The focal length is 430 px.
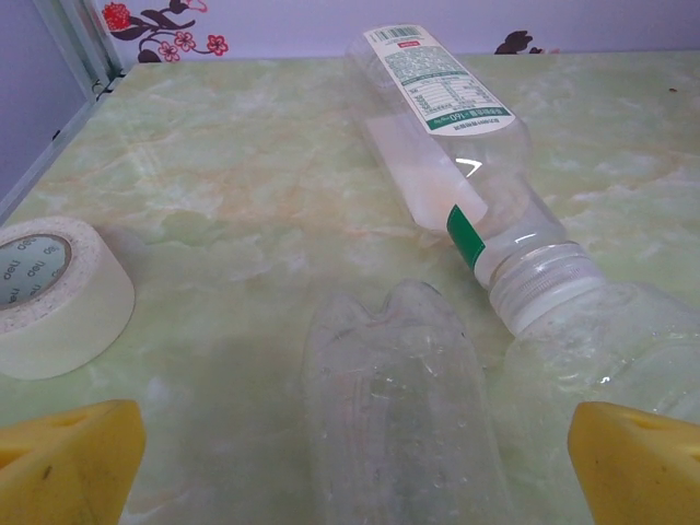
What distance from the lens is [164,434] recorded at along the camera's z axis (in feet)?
0.550

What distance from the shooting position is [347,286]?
21.2 cm

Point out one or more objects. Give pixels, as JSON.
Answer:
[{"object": "clear bottle", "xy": [394, 416]}]

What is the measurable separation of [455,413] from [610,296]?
6.9 centimetres

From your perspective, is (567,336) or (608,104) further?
(608,104)

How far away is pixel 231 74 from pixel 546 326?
1.085 feet

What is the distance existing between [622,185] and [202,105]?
0.298m

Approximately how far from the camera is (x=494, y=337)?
0.621 feet

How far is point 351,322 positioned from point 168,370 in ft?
0.270

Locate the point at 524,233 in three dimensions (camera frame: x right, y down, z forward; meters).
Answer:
(0.069, -0.011, 0.169)

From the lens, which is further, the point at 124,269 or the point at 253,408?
the point at 124,269

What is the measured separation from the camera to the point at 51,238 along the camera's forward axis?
192 mm

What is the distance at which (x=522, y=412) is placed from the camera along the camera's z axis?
0.547 feet

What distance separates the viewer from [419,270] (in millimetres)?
216

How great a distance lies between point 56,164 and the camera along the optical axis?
0.292 m

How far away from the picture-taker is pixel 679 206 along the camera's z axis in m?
0.237

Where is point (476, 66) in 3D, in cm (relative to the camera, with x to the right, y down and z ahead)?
(10.5, -16.3, 35.5)

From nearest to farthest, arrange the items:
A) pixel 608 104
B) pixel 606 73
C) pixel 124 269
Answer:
pixel 124 269 → pixel 608 104 → pixel 606 73
